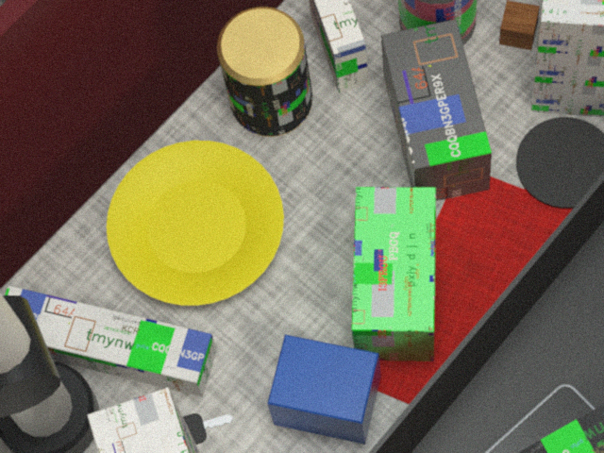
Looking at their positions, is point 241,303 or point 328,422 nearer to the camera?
point 328,422

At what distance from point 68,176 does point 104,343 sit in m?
0.297

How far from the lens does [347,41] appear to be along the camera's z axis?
4.968 ft

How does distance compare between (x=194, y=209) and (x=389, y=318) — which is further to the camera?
(x=194, y=209)

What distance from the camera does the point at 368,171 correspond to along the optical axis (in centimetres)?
155.0

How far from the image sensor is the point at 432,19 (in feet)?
5.013

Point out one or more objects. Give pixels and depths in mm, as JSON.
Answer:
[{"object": "box", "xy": [394, 273], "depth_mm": 1427}, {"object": "can", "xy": [265, 71], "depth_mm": 1471}]

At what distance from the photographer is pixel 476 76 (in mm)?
1577

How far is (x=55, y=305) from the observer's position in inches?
58.22

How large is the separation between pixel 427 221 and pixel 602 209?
153mm

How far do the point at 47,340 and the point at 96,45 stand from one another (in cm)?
28.7

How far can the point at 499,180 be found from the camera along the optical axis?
5.042 ft

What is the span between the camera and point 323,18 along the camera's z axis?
5.002 feet

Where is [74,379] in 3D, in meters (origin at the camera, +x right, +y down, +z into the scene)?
(-0.189, 0.127, 1.460)

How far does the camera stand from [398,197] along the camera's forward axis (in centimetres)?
145.1

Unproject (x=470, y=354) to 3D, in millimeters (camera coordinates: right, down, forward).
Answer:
(133, 101, 1396)

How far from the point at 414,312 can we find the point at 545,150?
0.223 metres
